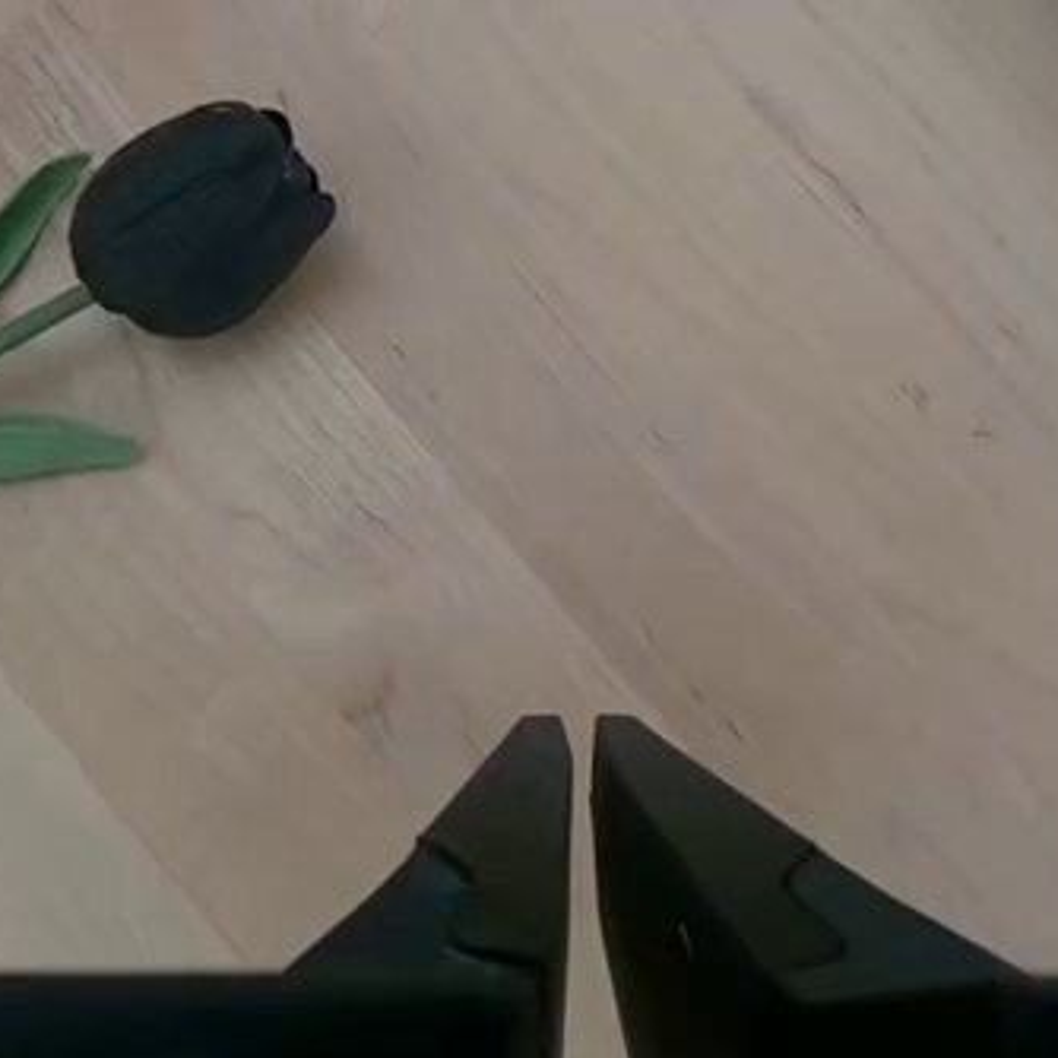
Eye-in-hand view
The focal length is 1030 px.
Quick check: width of the black tulip located at (207,210) in cm? 4.3 cm
Please tell me the depth of the black tulip located at (207,210) as seen from the camera. I need it in cm. 17.1 cm
